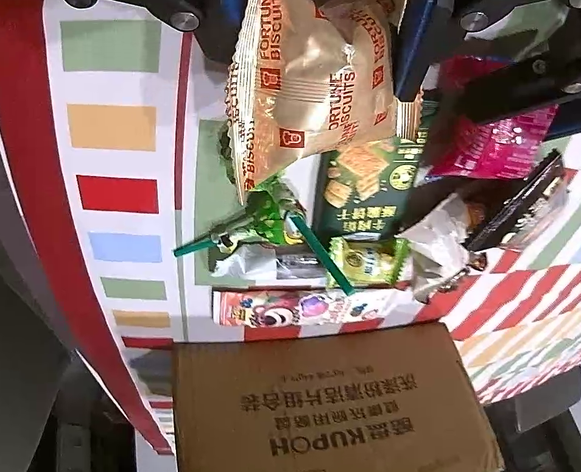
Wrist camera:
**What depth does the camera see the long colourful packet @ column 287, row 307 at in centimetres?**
Maybe 23.9 cm.

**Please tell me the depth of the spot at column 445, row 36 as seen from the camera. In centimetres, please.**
Depth: 7.5 cm.

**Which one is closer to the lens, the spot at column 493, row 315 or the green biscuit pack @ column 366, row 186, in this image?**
The closer one is the green biscuit pack @ column 366, row 186.

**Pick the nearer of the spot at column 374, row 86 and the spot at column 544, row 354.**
Pretty sure it's the spot at column 374, row 86.

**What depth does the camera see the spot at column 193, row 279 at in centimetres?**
Approximately 22.1 cm.

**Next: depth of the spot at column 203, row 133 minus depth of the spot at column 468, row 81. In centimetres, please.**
2.7 cm behind.

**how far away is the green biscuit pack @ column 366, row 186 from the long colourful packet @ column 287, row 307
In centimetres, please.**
It comes to 10.4 cm.

